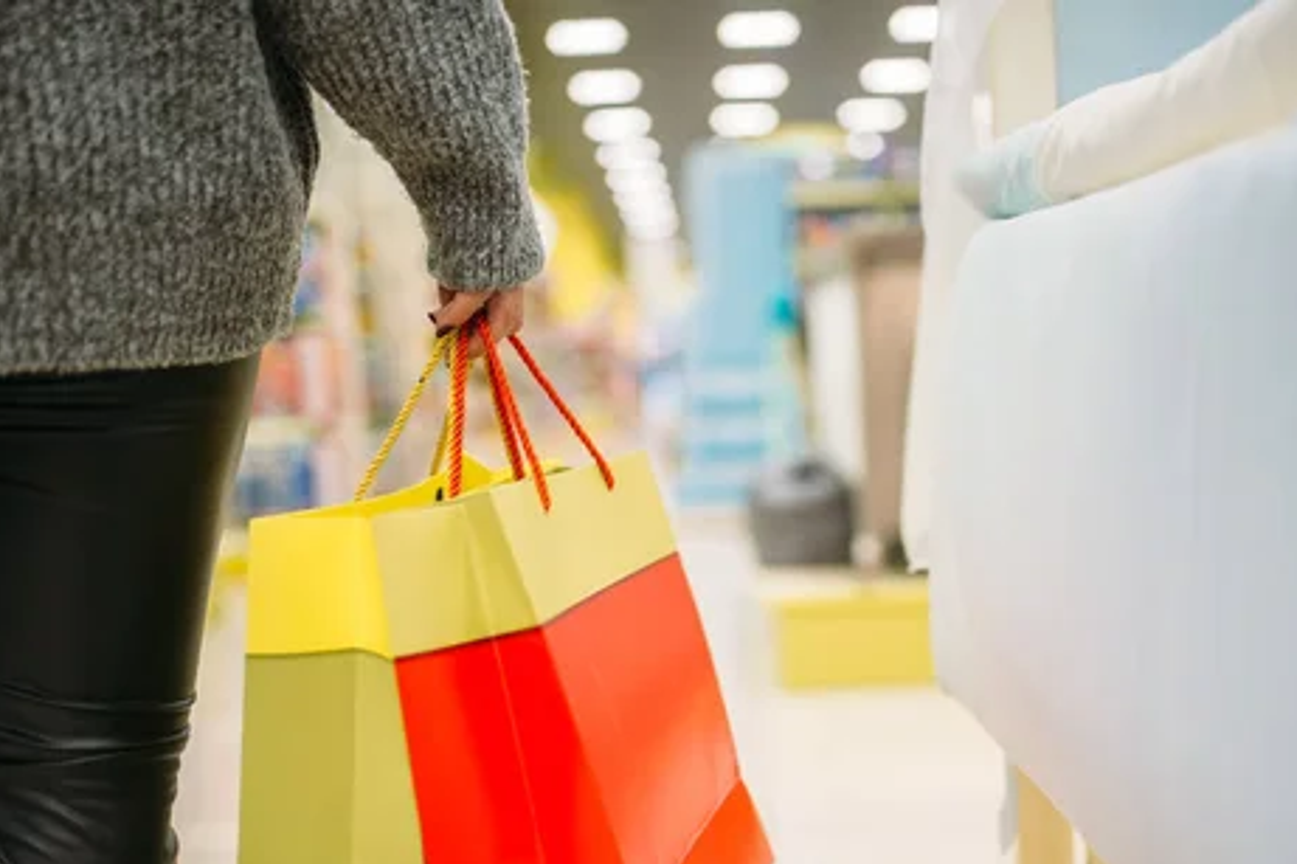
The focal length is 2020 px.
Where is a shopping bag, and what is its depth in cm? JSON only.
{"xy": [564, 752], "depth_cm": 135.9}
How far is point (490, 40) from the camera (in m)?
1.310
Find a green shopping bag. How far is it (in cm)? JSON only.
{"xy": [330, 797], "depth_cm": 139.1}
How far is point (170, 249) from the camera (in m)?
1.237
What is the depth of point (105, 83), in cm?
119.7
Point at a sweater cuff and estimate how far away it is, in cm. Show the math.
Location: (482, 237)
Edges: (423, 223), (541, 257)
Apparent size = √((541 − 423)² + (257 − 223)²) = 123 px
True size ≈ 8.4 cm
Depth = focal length × true size ÷ apparent size = 2020 × 8.4 ÷ 123 = 138.0 cm
